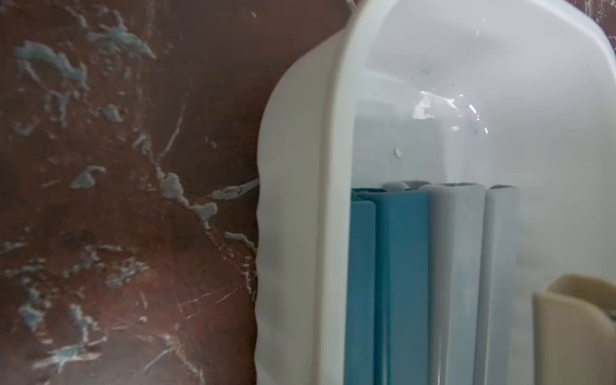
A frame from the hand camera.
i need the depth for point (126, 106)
4.8 in
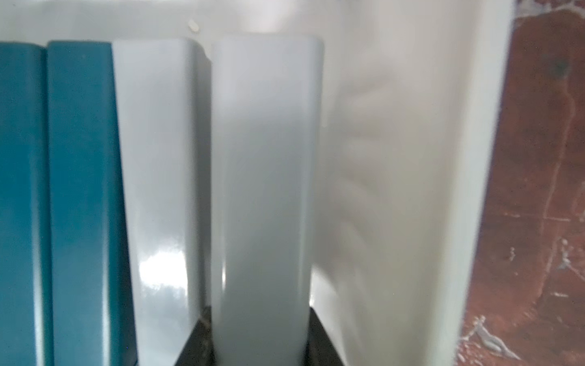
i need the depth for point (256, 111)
2.5 in
